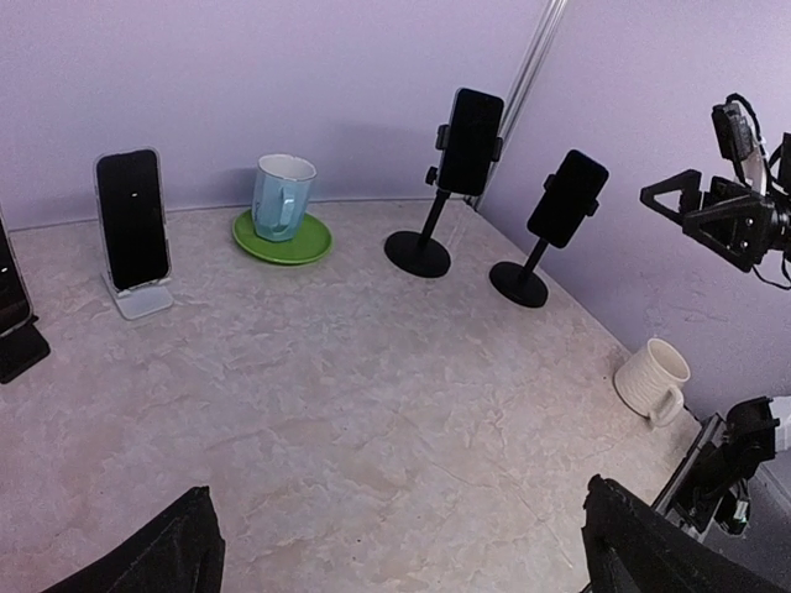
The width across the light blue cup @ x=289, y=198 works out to 7.5 centimetres.
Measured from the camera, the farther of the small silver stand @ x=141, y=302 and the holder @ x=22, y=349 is the small silver stand.
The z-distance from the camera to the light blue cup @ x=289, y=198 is 55.4 centimetres.
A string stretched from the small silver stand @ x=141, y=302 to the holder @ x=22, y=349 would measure 15.3 centimetres.
